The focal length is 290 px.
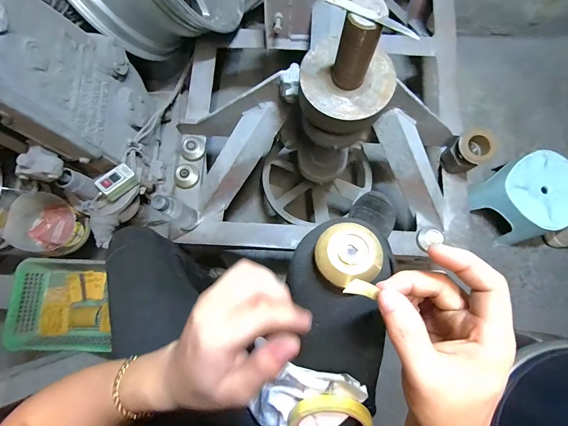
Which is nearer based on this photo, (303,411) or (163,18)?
(303,411)

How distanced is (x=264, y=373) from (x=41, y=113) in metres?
0.567

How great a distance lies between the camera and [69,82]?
0.541 metres

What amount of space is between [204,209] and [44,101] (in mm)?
343

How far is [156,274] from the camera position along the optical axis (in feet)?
1.724

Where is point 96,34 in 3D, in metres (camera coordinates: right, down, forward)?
(-0.400, -0.381, 0.630)

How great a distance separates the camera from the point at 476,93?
3.457 feet

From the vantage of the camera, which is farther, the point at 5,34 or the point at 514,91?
the point at 514,91

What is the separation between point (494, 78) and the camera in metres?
1.041

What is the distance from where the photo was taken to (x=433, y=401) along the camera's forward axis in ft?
0.563

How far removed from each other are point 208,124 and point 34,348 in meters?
0.634

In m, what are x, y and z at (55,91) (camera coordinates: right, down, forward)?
(-0.402, -0.213, 0.514)

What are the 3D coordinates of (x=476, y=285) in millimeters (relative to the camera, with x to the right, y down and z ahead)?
(122, 46, 179)

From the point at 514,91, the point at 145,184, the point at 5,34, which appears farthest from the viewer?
the point at 514,91

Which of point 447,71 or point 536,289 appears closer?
point 447,71

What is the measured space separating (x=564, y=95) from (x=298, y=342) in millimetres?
1342

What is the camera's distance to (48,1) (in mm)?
573

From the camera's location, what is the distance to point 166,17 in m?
0.636

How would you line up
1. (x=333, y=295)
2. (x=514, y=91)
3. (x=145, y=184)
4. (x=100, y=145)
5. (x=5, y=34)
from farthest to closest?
(x=514, y=91)
(x=145, y=184)
(x=100, y=145)
(x=5, y=34)
(x=333, y=295)

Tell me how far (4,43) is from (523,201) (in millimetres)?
1120

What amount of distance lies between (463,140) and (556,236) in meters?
0.542

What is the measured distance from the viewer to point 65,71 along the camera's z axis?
53.3cm

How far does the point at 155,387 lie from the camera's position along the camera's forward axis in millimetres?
224
